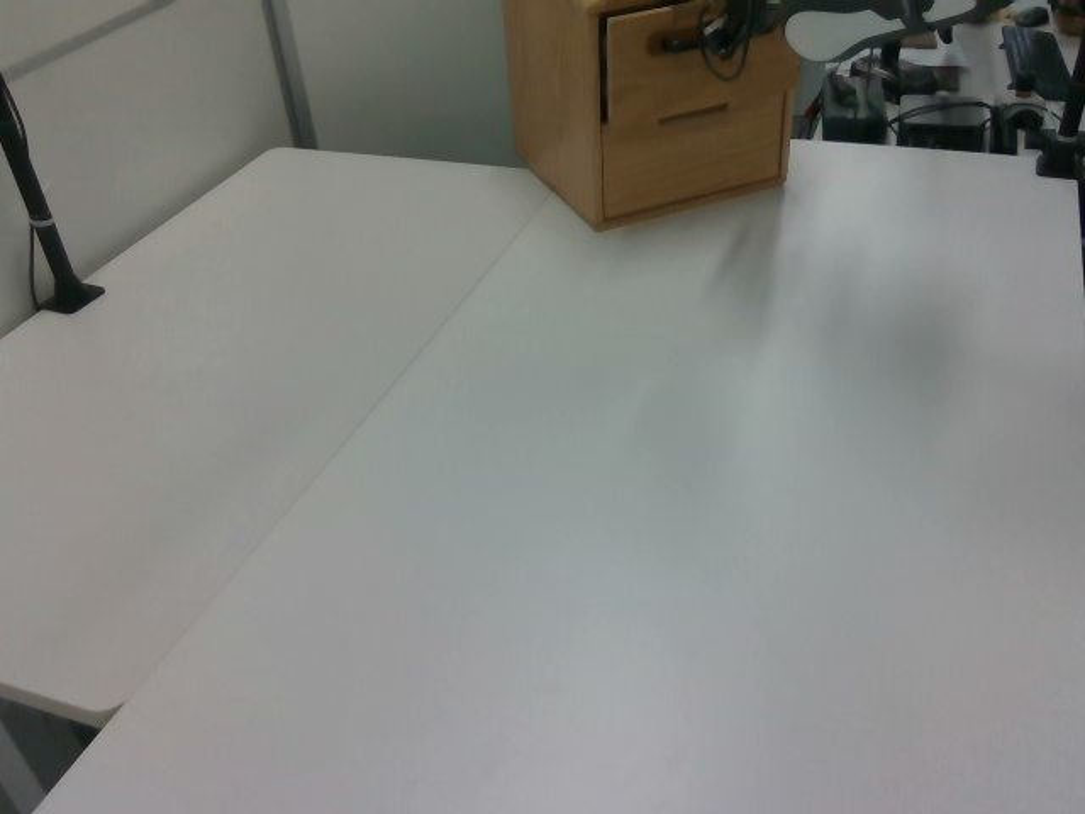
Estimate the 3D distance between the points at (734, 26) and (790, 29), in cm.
21.2
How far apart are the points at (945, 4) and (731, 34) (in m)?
0.387
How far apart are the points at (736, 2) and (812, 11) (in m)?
0.205
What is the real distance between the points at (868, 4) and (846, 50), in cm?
6.3
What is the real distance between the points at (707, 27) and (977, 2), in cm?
40.1
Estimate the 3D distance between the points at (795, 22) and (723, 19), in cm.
22.3
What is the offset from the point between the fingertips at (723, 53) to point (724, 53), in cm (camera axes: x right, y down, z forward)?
-0.2, 0.7, -2.2
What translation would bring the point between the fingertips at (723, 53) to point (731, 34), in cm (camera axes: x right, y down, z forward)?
-0.1, -0.1, -7.0
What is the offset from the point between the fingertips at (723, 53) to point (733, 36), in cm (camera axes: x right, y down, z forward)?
0.1, 0.2, -7.3
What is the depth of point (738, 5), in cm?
128.5
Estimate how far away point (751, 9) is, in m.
1.273
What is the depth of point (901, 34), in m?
1.074
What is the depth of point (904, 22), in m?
1.058
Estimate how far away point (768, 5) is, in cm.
126.1
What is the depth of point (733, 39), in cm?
136.4
